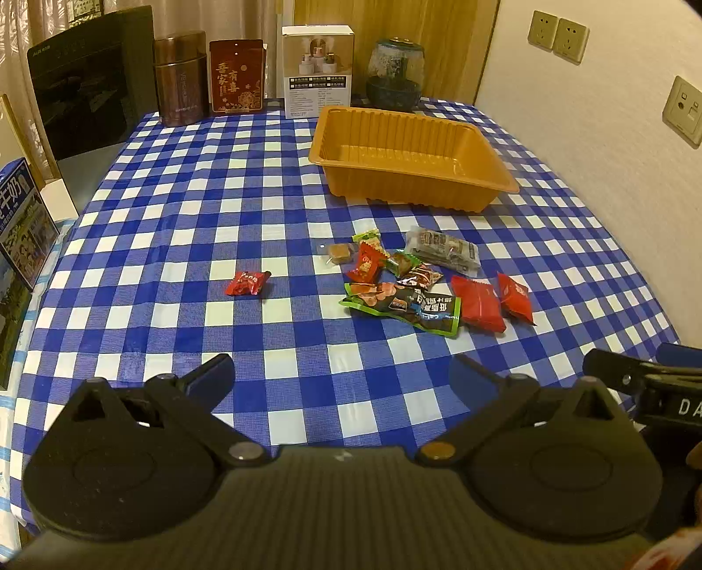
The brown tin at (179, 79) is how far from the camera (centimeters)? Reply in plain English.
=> 48.3 cm from the camera.
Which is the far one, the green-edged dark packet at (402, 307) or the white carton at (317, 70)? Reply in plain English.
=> The white carton is the more distant one.
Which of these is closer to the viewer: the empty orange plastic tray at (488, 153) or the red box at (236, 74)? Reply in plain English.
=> The empty orange plastic tray is nearer.
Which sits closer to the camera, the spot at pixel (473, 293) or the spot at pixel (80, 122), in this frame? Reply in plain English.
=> I'd say the spot at pixel (473, 293).
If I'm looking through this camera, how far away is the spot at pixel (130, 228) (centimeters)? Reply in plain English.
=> 35.3 cm from the camera.
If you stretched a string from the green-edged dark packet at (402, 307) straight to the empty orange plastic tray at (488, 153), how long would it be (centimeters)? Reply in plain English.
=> Close to 31.0 cm.
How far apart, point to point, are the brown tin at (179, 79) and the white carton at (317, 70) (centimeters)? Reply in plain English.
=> My estimate is 26.9 cm.
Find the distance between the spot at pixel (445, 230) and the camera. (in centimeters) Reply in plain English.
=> About 39.8 cm from the camera.
